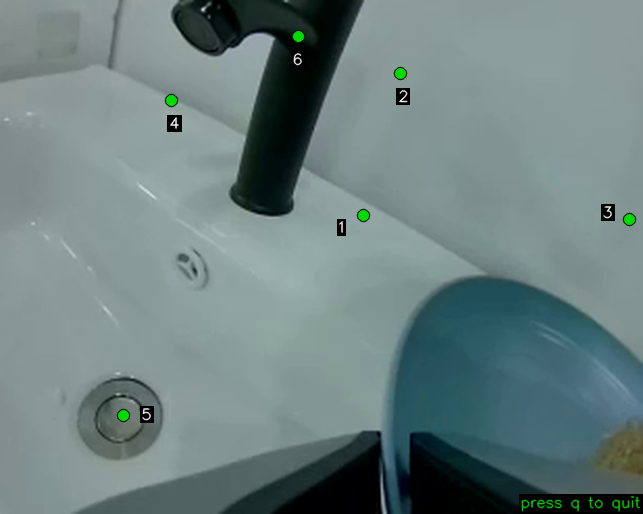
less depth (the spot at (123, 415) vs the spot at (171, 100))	the spot at (123, 415)
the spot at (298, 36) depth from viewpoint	14.3cm
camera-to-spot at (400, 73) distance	23.7cm
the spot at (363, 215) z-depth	24.8cm
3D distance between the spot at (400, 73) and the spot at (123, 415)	33.8cm
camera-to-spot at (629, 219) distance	17.8cm
